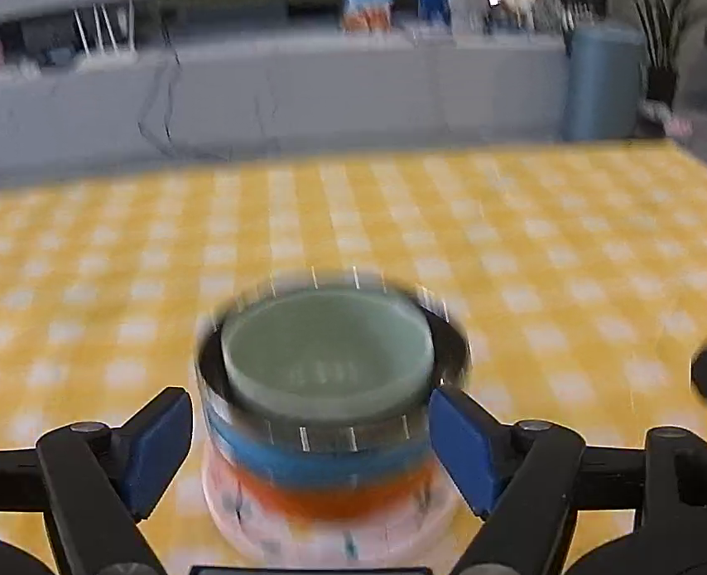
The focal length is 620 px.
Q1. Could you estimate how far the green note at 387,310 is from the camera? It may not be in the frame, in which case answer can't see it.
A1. can't see it

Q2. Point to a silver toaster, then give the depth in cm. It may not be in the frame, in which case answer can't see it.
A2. can't see it

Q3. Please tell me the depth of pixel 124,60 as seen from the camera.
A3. Approx. 166.1 centimetres

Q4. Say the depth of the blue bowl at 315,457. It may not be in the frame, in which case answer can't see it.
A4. Approx. 23.0 centimetres

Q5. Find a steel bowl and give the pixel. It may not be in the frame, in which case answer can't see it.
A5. 332,416

